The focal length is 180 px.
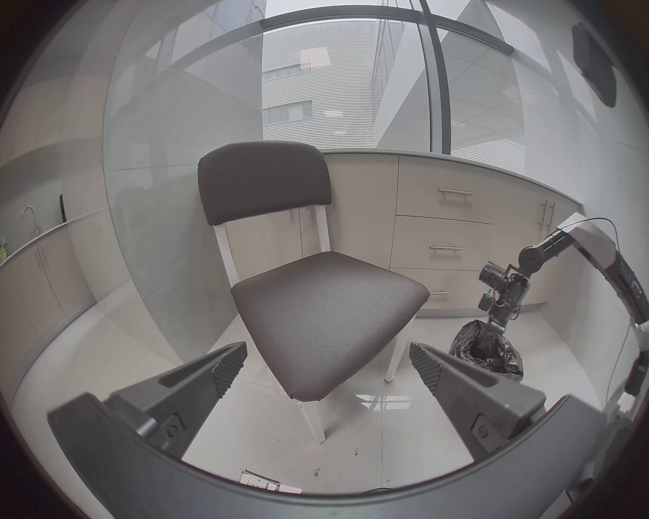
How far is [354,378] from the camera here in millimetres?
604

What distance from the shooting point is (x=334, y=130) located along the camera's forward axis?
1.052 metres

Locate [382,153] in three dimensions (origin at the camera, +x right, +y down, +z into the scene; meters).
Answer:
(0.204, -0.378, 0.543)

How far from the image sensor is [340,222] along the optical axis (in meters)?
0.677

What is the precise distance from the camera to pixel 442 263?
0.672m

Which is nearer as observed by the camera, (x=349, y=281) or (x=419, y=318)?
(x=349, y=281)

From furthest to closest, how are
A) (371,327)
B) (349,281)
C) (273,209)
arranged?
(273,209) > (349,281) > (371,327)

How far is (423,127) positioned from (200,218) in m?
1.368

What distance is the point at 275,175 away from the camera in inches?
17.08

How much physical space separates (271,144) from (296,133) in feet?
2.999

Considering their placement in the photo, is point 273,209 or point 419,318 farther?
point 419,318

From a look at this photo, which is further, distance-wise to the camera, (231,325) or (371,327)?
(231,325)

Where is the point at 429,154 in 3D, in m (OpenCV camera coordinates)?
(0.368, -0.371, 0.500)

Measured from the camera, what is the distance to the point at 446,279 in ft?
2.295

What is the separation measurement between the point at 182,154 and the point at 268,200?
46.1cm

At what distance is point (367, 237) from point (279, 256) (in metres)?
0.395

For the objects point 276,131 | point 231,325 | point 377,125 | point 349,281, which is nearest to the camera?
point 349,281

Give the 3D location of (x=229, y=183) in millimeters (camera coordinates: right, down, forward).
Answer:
(-226, -183, 367)

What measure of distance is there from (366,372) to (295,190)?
715mm

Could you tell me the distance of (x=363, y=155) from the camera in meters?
0.559

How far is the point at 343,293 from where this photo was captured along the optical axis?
37.3 centimetres

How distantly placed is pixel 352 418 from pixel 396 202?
77.9 centimetres

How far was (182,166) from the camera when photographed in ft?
1.635
